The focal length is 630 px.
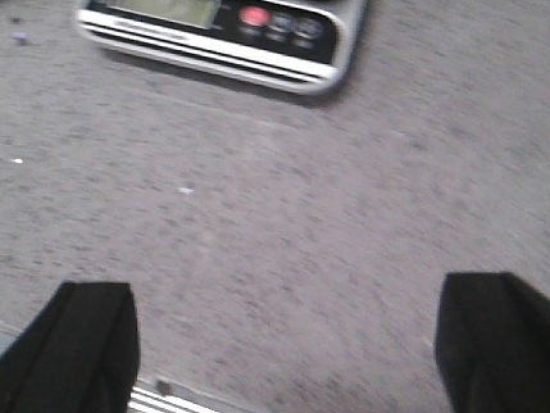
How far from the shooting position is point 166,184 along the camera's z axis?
314 millimetres

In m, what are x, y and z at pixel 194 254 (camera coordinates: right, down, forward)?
(-0.038, 0.022, 0.298)

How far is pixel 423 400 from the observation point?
271mm

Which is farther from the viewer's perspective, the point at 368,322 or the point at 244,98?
the point at 244,98

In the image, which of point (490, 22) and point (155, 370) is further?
point (490, 22)

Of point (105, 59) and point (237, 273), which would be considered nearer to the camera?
point (237, 273)

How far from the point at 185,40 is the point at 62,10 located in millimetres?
90

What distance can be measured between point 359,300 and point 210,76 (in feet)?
0.477

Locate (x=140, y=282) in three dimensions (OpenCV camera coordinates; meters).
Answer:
(-0.062, 0.035, 0.293)

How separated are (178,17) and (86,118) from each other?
2.87 inches

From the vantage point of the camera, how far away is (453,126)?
32.5 cm

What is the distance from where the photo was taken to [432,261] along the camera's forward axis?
0.295 meters

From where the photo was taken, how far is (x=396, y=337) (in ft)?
0.922

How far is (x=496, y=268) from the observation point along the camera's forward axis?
0.294 m

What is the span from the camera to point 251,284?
0.292 meters

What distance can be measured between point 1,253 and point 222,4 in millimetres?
168

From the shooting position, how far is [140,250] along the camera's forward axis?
300mm

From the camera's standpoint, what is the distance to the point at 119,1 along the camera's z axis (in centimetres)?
33.7

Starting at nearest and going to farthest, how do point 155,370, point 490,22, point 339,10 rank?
1. point 155,370
2. point 339,10
3. point 490,22

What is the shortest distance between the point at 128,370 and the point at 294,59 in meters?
0.226

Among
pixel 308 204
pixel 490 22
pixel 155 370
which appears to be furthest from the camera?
pixel 490 22

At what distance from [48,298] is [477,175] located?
21.2cm

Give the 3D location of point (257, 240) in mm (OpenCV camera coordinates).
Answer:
(-8, 16, 301)
